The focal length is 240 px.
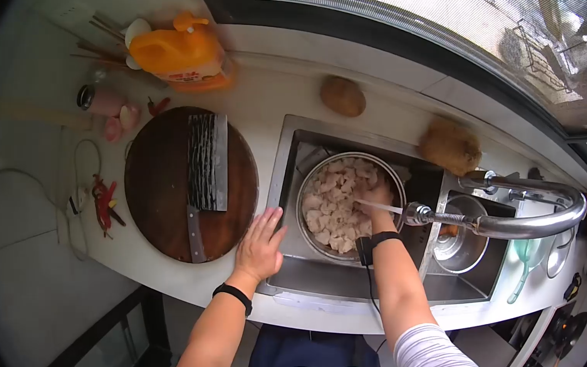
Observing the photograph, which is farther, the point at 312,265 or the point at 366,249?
the point at 312,265

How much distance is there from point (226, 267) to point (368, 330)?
1.263 feet

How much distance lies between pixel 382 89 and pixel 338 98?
0.343 feet

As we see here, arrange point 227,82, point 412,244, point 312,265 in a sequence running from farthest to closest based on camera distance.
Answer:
1. point 312,265
2. point 412,244
3. point 227,82

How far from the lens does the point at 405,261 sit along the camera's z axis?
41.4 cm

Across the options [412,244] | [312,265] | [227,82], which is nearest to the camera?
[227,82]

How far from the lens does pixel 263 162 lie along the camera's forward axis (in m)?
0.497

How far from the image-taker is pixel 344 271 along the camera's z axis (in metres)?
0.705

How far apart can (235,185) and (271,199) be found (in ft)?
0.274

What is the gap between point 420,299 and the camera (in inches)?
13.32

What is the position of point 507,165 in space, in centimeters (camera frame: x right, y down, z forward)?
(59.9, -5.6, 46.4)

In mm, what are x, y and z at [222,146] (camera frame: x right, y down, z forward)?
(-143, -73, 454)

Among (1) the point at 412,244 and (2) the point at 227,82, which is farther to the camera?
(1) the point at 412,244

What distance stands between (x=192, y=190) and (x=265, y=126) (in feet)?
0.659

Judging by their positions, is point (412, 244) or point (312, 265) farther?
point (312, 265)

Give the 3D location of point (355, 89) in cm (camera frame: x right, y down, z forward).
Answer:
(11.6, -18.3, 42.6)

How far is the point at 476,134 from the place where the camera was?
1.382ft

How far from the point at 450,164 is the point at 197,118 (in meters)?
0.553

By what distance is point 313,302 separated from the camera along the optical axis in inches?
20.30

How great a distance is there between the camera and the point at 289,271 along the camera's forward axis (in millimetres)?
664

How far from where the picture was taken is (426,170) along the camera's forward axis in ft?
2.213

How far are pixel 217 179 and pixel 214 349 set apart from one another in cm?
30.9

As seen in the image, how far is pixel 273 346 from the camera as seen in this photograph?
524 millimetres
